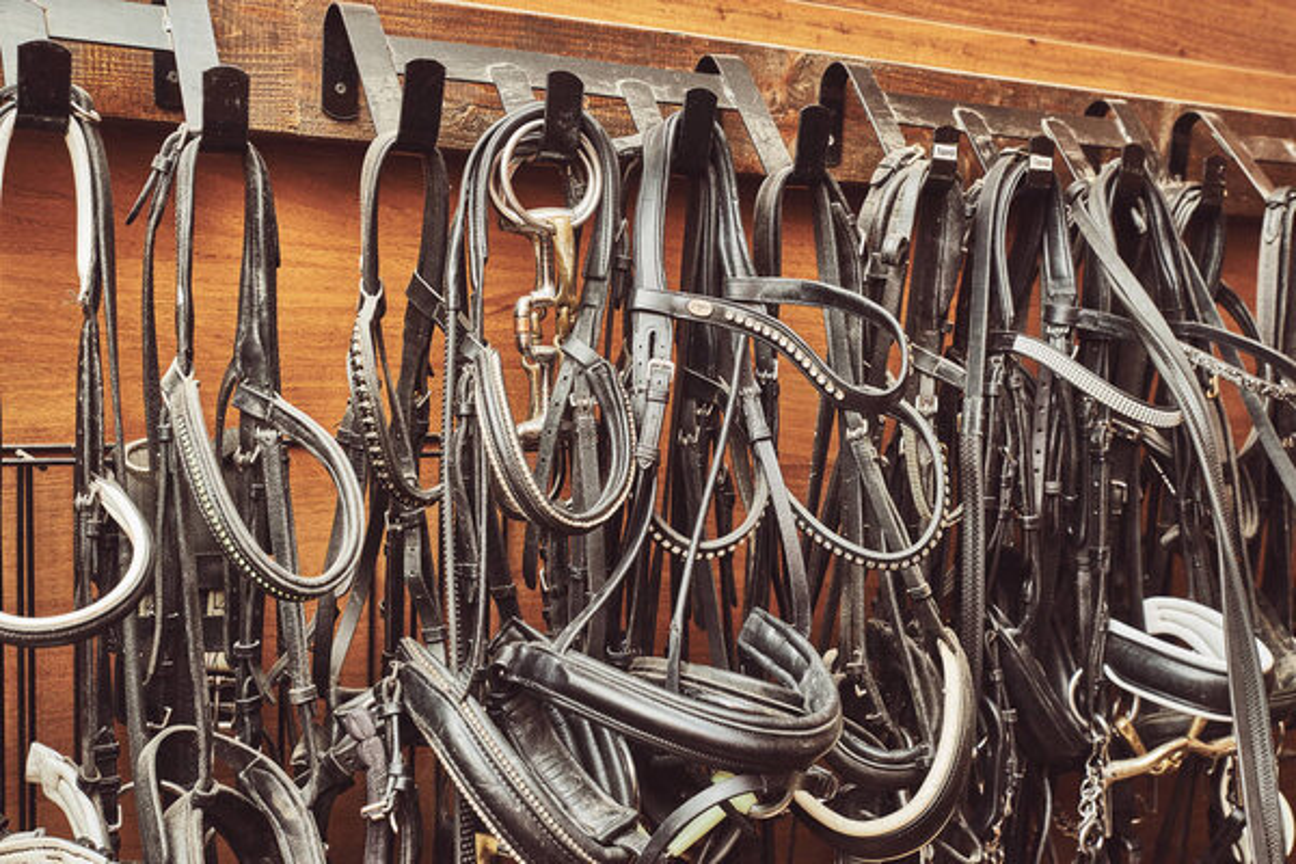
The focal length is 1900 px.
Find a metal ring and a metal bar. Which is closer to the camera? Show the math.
Metal ring: pixel (543, 214), depth ≈ 119.0 cm
Metal bar: pixel (547, 63), depth ≈ 131.1 cm
Comparison: 119.0 < 131.1
Closer to the camera: metal ring
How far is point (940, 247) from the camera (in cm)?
138.2
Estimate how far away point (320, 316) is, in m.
1.370
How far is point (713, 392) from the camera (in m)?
1.256
